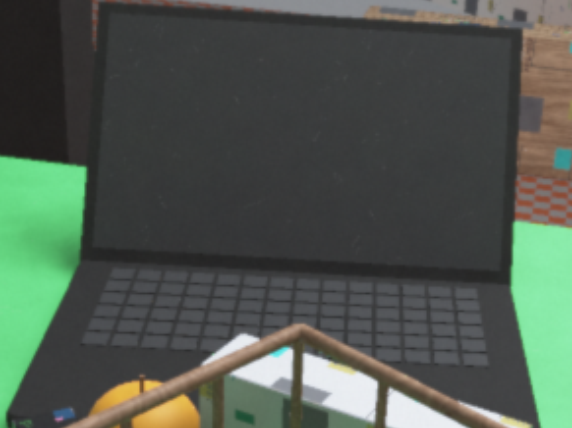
camera to the spot at pixel (x=521, y=397) distance pls
Tell me briefly.
Answer: That's 75.5 centimeters.
camera to the laptop at (x=293, y=203) distance pls
Tell me briefly.
Answer: That's 91.4 centimeters.
camera to the spot at pixel (x=510, y=61) distance pls
Tell me briefly.
Answer: That's 92.5 centimeters.
camera to the spot at pixel (x=175, y=193) distance pls
Tell me briefly.
Answer: That's 91.9 centimeters.
camera to the spot at pixel (x=59, y=201) distance pls
Tell me briefly.
Answer: That's 104.2 centimeters.
camera to the spot at pixel (x=173, y=275) distance pls
Tell me briefly.
Answer: That's 89.3 centimeters.
please estimate depth for the spot at pixel (x=374, y=387)
Tell me briefly.
Answer: Looks like 61.8 centimeters.
Is it more than 40 centimeters from the camera to the spot at pixel (x=427, y=146)?
Answer: yes
